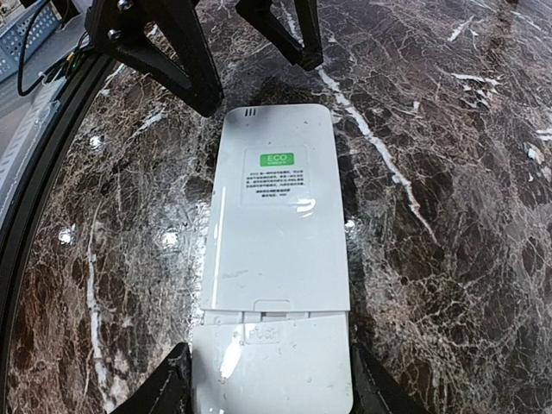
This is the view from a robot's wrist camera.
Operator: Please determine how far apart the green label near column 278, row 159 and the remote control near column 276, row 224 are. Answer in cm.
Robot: 3.2
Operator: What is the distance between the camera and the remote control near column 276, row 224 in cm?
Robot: 11.4
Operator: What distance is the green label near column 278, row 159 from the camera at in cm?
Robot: 12.9
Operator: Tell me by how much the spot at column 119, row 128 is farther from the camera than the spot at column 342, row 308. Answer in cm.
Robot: 10.3
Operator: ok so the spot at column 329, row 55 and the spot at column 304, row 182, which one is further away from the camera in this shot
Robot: spot at column 329, row 55
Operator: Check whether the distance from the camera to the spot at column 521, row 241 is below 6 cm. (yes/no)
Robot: no
